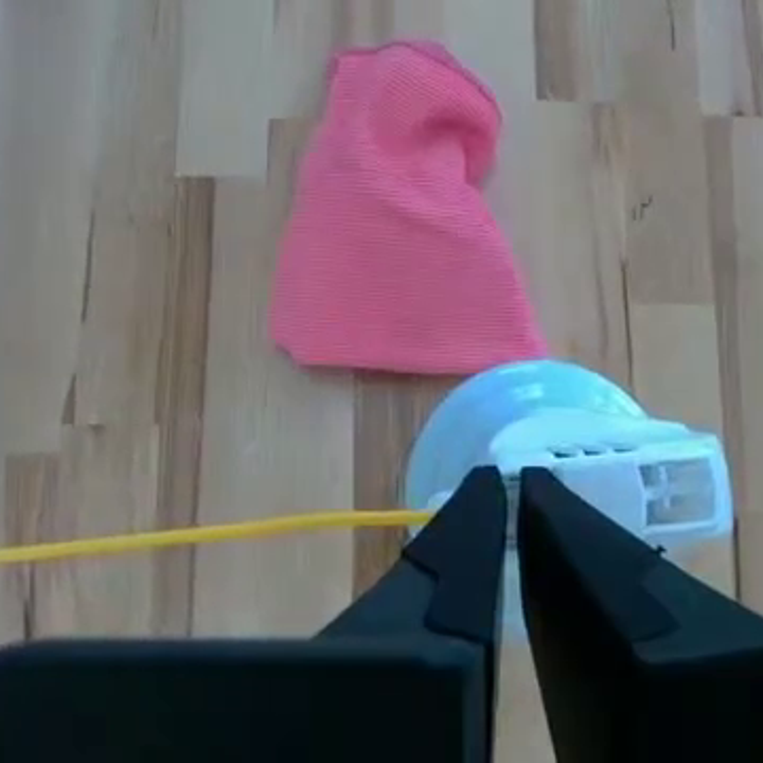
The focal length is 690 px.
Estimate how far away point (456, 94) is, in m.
0.299
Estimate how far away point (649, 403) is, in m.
0.324
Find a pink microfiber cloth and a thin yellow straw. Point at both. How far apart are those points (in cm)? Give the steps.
Pink microfiber cloth: pixel (399, 293), depth ≈ 29.9 cm
Thin yellow straw: pixel (302, 522), depth ≈ 30.2 cm
Difference across the image ≈ 10.9 cm
Depth difference = 30.2 - 29.9 = 0.3 cm
Distance = √(difference across the image² + depth difference²) = √(10.9² + 0.3²) = 10.9 cm
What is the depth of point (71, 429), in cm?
30.4
